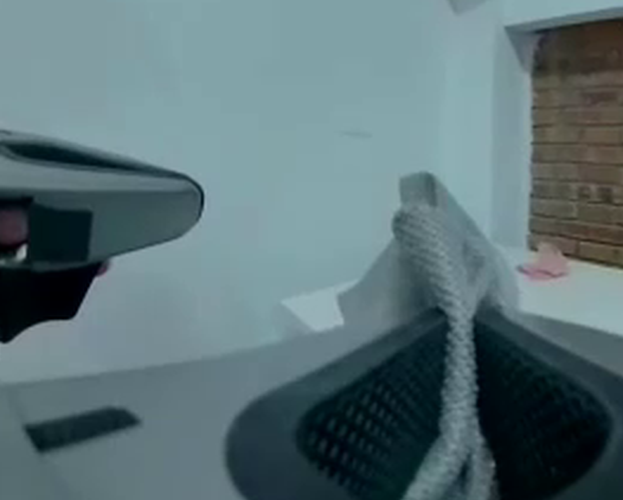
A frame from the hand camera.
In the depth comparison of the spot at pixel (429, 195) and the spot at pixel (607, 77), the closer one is the spot at pixel (429, 195).
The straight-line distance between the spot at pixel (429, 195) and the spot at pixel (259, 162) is 62 cm.
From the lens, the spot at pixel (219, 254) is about 73 cm away.
